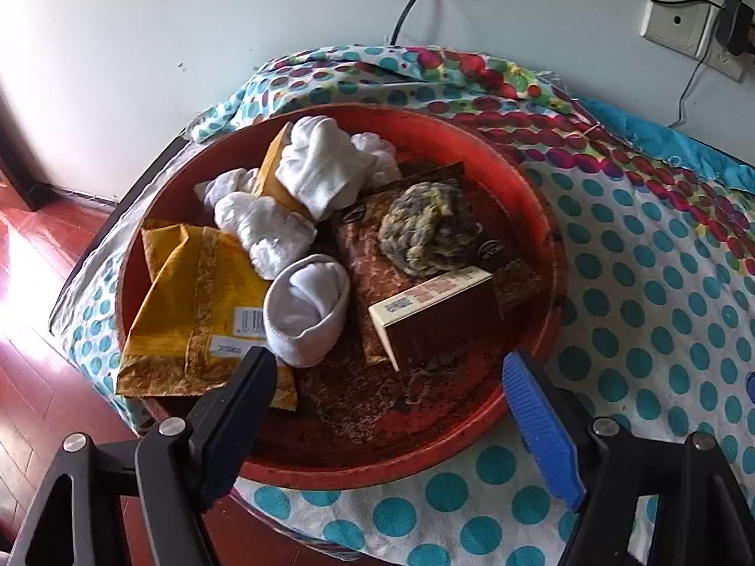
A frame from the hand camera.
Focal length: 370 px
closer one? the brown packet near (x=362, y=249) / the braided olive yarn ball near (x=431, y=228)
The braided olive yarn ball is closest.
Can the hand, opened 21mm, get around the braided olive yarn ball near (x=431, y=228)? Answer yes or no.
no
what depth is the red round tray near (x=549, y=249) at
Estimated at 23.6cm.
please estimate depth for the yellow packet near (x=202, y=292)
Maybe 21.4cm.
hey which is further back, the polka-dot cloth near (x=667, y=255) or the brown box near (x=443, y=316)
That's the polka-dot cloth.
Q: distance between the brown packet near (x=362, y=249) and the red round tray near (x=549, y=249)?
It comes to 12.6cm.
